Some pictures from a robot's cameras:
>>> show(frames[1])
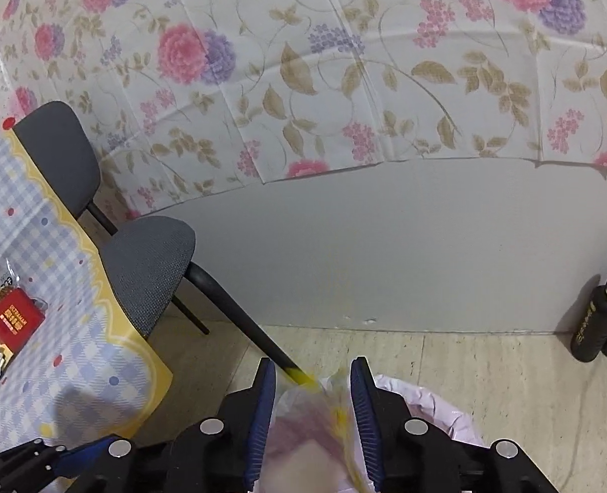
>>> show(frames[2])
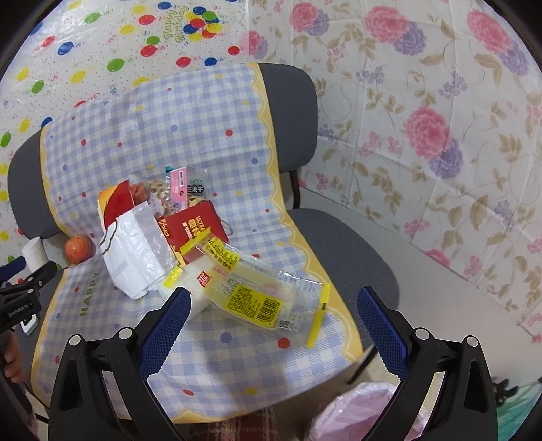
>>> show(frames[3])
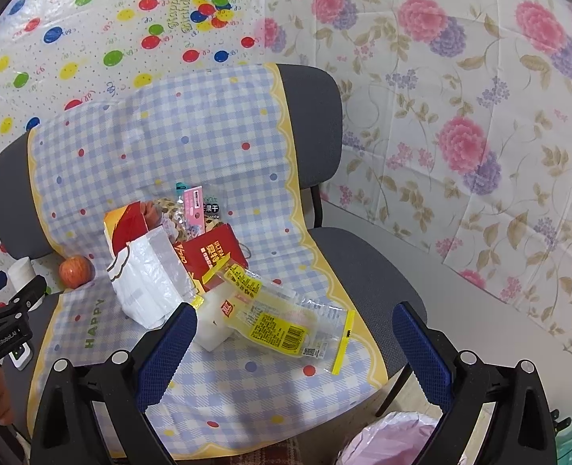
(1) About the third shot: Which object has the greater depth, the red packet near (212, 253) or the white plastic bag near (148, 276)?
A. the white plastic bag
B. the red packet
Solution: B
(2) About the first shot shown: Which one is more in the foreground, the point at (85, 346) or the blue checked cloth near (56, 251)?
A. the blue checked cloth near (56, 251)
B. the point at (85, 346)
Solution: B
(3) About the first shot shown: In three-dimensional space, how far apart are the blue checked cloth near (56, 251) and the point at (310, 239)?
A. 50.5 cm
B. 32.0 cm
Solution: A
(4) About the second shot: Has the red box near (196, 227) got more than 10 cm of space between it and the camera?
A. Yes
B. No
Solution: A
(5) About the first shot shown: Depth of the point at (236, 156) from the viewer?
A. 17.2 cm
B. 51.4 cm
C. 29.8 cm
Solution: B
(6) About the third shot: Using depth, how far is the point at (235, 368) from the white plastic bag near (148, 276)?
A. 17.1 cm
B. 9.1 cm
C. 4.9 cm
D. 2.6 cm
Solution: A
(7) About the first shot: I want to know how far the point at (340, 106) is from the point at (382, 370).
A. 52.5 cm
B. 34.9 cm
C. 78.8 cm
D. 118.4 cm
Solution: A
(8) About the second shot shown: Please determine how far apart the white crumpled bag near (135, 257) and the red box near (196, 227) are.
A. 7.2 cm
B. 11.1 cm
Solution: B
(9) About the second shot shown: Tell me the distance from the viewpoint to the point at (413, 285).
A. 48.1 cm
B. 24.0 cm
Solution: A
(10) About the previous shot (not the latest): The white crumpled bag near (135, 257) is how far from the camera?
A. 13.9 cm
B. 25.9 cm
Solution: B
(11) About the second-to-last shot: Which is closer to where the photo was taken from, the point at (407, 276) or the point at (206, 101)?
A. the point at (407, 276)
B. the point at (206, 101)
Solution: B
